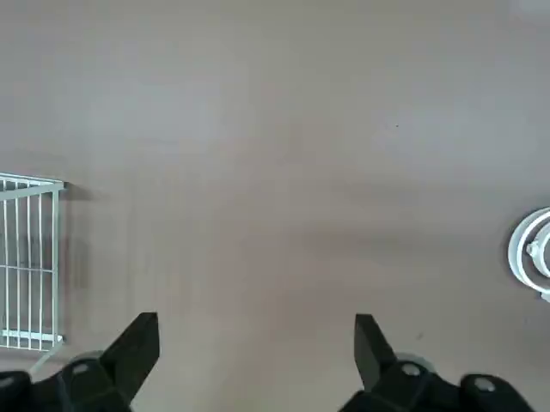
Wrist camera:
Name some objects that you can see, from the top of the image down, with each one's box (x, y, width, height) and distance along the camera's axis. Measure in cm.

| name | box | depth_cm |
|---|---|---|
| white wire rack | [0, 173, 64, 191] | 57.4 |
| white round plastic object | [508, 208, 42, 94] | 58.6 |

